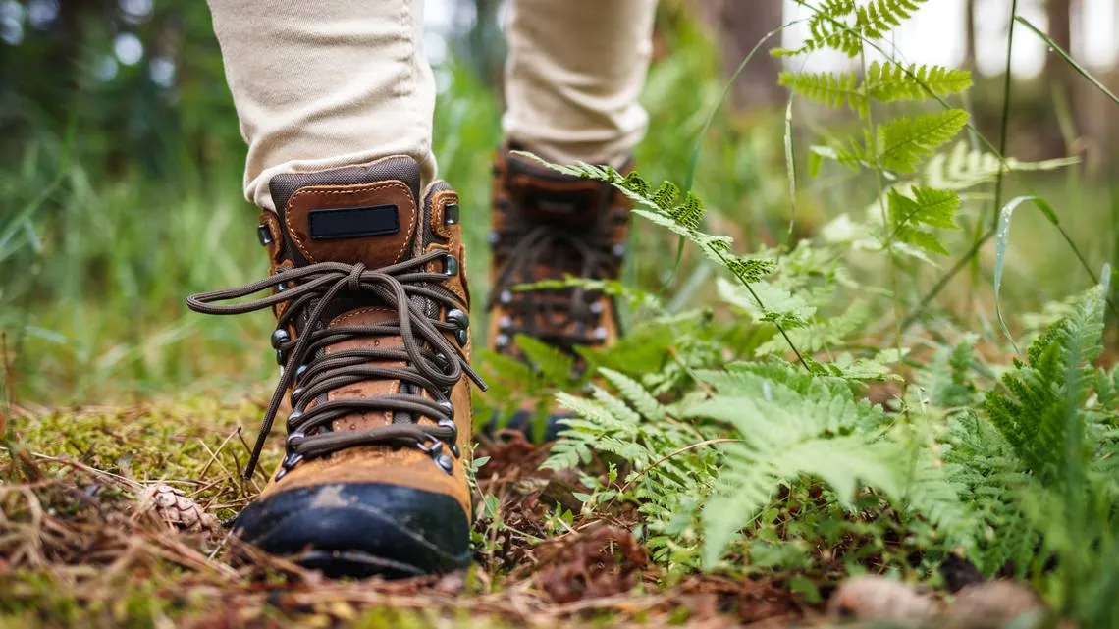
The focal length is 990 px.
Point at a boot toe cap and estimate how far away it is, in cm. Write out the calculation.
Position in the image: (361, 530)
Opposite edges: (237, 520), (469, 536)
Apparent size = sqrt((469 - 237)**2 + (536 - 520)**2) = 233 px
Actual size ~ 9.8 cm
Depth = focal length * actual size / apparent size = 990 * 9.8 / 233 = 41.6 cm
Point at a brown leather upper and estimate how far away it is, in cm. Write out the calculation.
Position in the image: (372, 255)
Opposite edges: (354, 168), (392, 484)
Apparent size = sqrt((392 - 354)**2 + (484 - 168)**2) = 318 px
Actual size ~ 15.8 cm
Depth = focal length * actual size / apparent size = 990 * 15.8 / 318 = 49.2 cm
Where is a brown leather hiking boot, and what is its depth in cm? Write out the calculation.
Position in the image: (366, 372)
Opposite edges: (359, 167), (369, 573)
Apparent size = sqrt((369 - 359)**2 + (573 - 167)**2) = 406 px
Actual size ~ 20.0 cm
Depth = focal length * actual size / apparent size = 990 * 20.0 / 406 = 48.8 cm
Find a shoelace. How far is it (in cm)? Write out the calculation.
Position in the image: (359, 361)
Opposite edges: (186, 303), (482, 389)
Apparent size = sqrt((482 - 186)**2 + (389 - 303)**2) = 308 px
Actual size ~ 15.4 cm
Depth = focal length * actual size / apparent size = 990 * 15.4 / 308 = 49.5 cm
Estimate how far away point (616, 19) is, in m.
0.678
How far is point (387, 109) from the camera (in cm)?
50.7
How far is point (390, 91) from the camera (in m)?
0.506
